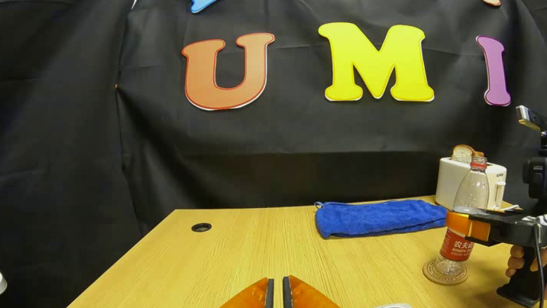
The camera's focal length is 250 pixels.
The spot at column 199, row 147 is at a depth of 71.7 cm.
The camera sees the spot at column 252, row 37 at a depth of 71.5 cm.
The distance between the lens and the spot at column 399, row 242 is 43.6 cm.
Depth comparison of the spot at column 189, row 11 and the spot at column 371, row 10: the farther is the spot at column 189, row 11.
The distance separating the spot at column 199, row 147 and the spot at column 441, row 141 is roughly 75.2 cm.
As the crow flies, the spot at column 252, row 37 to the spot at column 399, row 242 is 77.6 cm.
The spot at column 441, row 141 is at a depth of 63.1 cm.
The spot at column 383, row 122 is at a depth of 65.3 cm.
